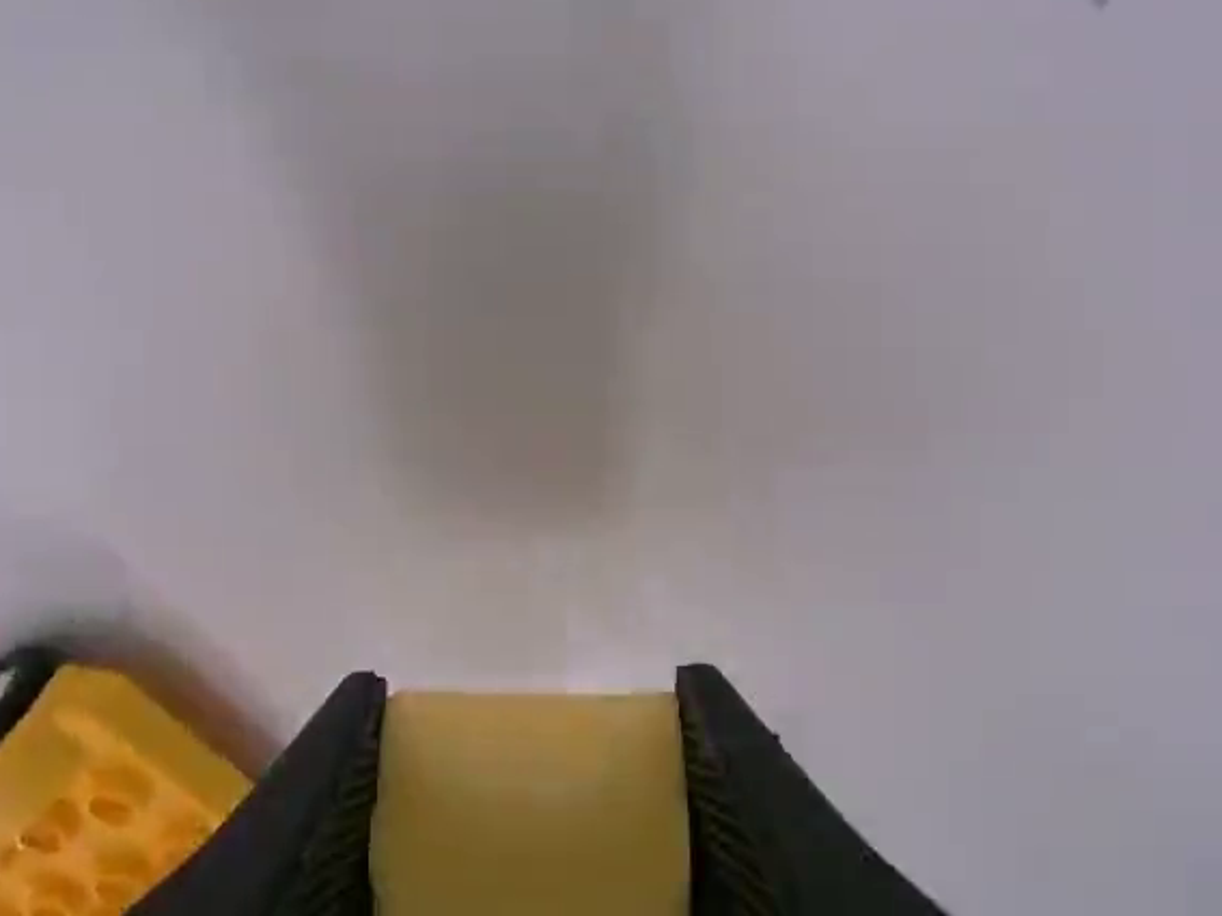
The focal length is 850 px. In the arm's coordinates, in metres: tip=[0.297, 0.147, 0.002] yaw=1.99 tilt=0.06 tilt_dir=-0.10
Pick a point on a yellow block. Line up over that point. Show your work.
Yellow block: at (533, 811)
Where the gripper would land: (541, 718)
Error right in the image ≈ -0.001 m
Error up in the image ≈ 0.001 m
Image right, in the arm's axes = (cos(yaw), sin(yaw)) = (cos(1.99), sin(1.99)) = (-0.407, 0.913)
Image up, in the arm's axes = (-sin(yaw), cos(yaw)) = (-0.913, -0.407)
Move = error right × image right + error up × image up = -0.001 × (-0.407, 0.913) + 0.001 × (-0.913, -0.407) = (-0.001, -0.001) m
Target = tip + move = (0.297, 0.147) + (-0.001, -0.001) = (0.296, 0.146) m
Distance to move = √((-0.001)² + (-0.001)²) = 0.001 m
Lined up already (within 0.02 m)? 0.001 < 0.02, so yes
